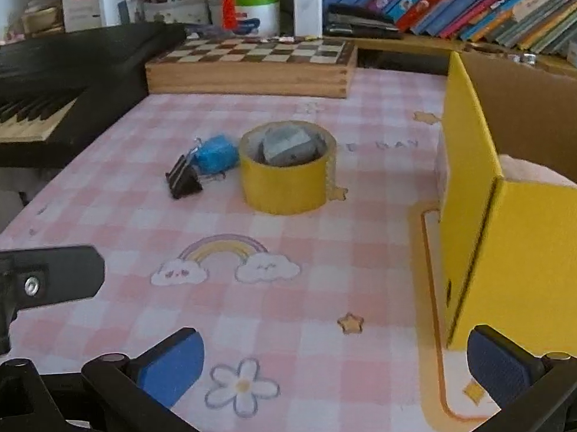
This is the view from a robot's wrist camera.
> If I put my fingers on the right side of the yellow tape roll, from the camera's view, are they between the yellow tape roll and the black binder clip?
No
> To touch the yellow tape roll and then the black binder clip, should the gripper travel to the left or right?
Left
